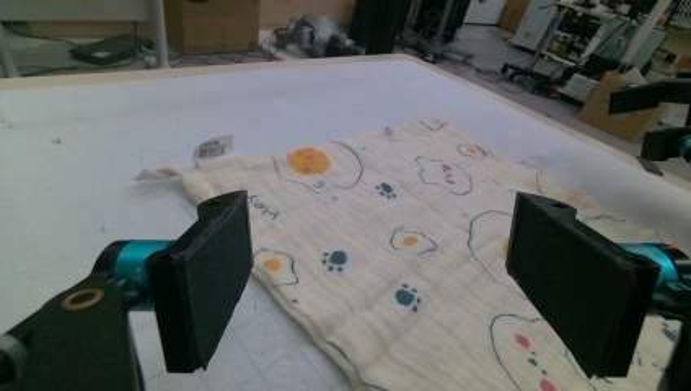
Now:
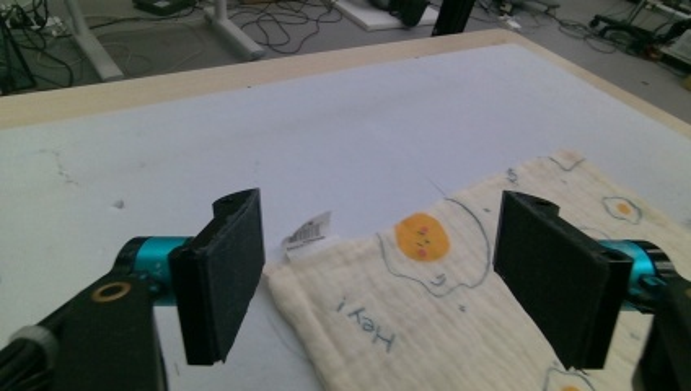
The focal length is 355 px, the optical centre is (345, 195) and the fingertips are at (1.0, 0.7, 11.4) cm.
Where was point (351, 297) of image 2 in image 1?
[246, 188]
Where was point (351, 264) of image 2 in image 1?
[248, 170]
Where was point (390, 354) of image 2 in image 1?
[275, 220]
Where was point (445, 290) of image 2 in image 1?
[323, 188]
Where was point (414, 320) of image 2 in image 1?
[296, 203]
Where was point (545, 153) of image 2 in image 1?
[416, 119]
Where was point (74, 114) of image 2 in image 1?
[16, 89]
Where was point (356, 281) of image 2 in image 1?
[251, 180]
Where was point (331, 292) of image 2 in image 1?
[230, 183]
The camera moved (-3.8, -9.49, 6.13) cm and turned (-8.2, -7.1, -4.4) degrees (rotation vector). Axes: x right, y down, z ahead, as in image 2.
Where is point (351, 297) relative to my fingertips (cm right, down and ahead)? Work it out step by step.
Same point in image 1: (246, 188)
Lens distortion: small
With the camera's turn undone = (246, 188) rotated by (8.2, 7.1, 4.4) degrees = (294, 132)
Shift in y = 132 - 297 = -165 px
Pixels from centre = 132 - 195 = -63 px
Depth = (focal length * move down - pixels from centre * move ahead) / shift = (355 * (-9.49) - (-63) * 6.13) / (-165) = (-3368.95 - (-386.19)) / (-165) = -2982.76 / (-165) = 18.1 cm
Right of the camera = (x - centre x) * depth / focal length = (351 - 345) * 18.1 / 355 = 0.3 cm
Down from the camera = (y - centre y) * depth / focal length = (297 - 195) * 18.1 / 355 = 5.2 cm
Offset = (right, down, depth) - fingertips = (0.3, 5.2, 18.1) - (1.0, 0.7, 11.4) = (-0.7, 4.5, 6.7) cm
Would the fingertips close on that exact spot? no
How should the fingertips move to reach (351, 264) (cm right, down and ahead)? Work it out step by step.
Same point in image 1: (248, 170)
Lens distortion: small
With the camera's turn undone = (248, 170) rotated by (8.2, 7.1, 4.4) degrees = (297, 114)
Shift in y = 114 - 264 = -150 px
Pixels from centre = 114 - 195 = -81 px
Depth = (focal length * move down - pixels from centre * move ahead) / shift = (355 * (-9.49) - (-81) * 6.13) / (-150) = (-3368.95 - (-496.53)) / (-150) = -2872.42 / (-150) = 19.1 cm
Right of the camera = (x - centre x) * depth / focal length = (351 - 345) * 19.1 / 355 = 0.3 cm
Down from the camera = (y - centre y) * depth / focal length = (264 - 195) * 19.1 / 355 = 3.7 cm
Offset = (right, down, depth) - fingertips = (0.3, 3.7, 19.1) - (1.0, 0.7, 11.4) = (-0.7, 3.0, 7.7) cm
Would the fingertips close on that exact spot? no
